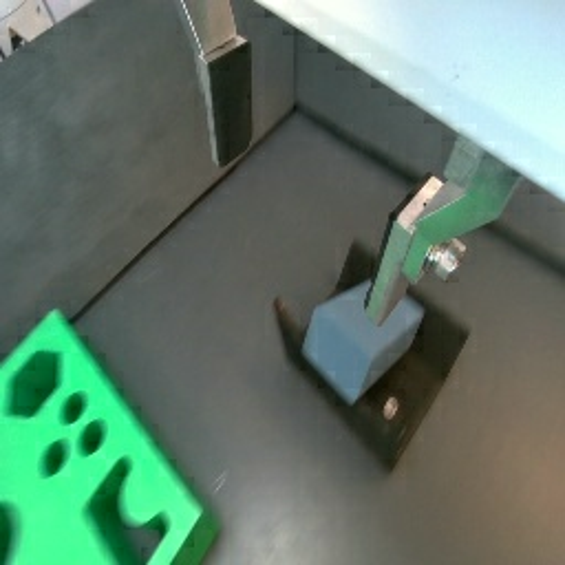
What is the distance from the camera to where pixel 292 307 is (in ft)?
1.189

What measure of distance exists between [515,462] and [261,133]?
39.9 centimetres

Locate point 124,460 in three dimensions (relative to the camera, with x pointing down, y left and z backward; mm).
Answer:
(104, 119, -271)

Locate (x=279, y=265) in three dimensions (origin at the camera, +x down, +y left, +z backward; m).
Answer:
(-0.016, -0.004, -0.389)

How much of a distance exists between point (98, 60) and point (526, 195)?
0.477 metres

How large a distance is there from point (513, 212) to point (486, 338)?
0.108 metres

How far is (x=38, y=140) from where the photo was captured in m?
0.379

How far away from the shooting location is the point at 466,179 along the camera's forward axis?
9.2 centimetres

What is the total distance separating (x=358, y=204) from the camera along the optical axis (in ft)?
1.349

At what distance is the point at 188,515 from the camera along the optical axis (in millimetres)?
242

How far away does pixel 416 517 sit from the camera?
0.857 ft

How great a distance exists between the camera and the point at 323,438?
300 mm

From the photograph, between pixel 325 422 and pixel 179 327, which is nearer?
pixel 325 422

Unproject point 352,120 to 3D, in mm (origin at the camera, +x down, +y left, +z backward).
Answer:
(-161, -99, -450)

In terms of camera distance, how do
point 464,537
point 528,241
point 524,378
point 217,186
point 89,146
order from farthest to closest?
point 217,186 → point 89,146 → point 528,241 → point 524,378 → point 464,537

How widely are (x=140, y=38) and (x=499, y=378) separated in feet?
1.554

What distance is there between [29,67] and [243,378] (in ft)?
1.129

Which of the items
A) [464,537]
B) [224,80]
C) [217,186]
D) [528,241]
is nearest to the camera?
[224,80]

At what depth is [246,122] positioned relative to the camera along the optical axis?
16.4 centimetres

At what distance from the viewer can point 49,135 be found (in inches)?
15.06

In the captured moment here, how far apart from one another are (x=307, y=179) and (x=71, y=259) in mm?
291

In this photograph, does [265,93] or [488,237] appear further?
[265,93]

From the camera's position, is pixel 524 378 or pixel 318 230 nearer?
pixel 524 378
